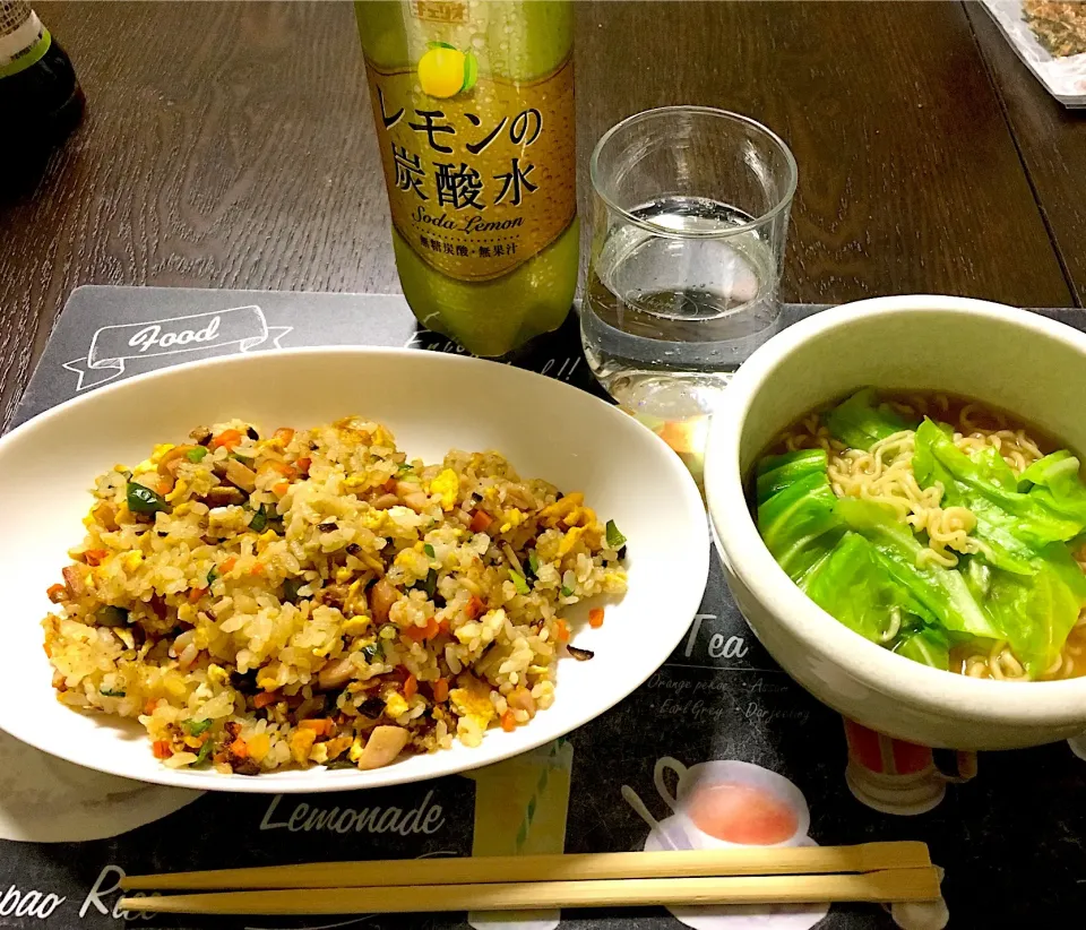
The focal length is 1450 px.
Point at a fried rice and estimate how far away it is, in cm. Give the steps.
Location: (319, 599)
Endpoints: (43, 621), (622, 580)
Span in pixels = sqrt((622 - 43)^2 + (621 - 580)^2) = 580 px
Real span: about 16.1 cm
Depth = focal length * real span / span in pixels = 1450 * 16.1 / 580 = 40.3 cm
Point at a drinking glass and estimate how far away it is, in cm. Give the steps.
Location: (682, 256)
Endpoints: (651, 423), (709, 109)
Span in pixels = sqrt((709 - 651)^2 + (423 - 109)^2) = 319 px
Real span: about 10.4 cm
Depth = focal length * real span / span in pixels = 1450 * 10.4 / 319 = 47.3 cm
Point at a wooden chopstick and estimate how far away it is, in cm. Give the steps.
Location: (554, 894)
Endpoints: (119, 905), (933, 883)
Span in pixels = sqrt((933 - 119)^2 + (905 - 883)^2) = 814 px
Real span: about 20.8 cm
Depth = focal length * real span / span in pixels = 1450 * 20.8 / 814 = 37.1 cm
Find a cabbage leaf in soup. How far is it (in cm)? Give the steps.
Location: (913, 575)
Endpoints: (841, 498), (992, 636)
Span in pixels = sqrt((992 - 841)^2 + (636 - 498)^2) = 205 px
Real span: about 5.3 cm
Depth = focal length * real span / span in pixels = 1450 * 5.3 / 205 = 37.5 cm
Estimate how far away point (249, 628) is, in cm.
38.8
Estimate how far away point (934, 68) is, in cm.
65.2
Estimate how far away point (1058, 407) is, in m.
0.400
